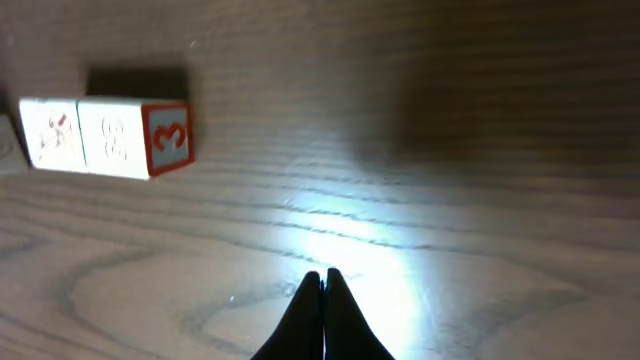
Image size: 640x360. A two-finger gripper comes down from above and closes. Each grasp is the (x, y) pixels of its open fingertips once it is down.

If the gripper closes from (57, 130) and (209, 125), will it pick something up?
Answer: Yes

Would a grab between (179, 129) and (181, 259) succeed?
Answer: No

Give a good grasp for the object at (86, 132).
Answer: [[119, 70], [135, 184]]

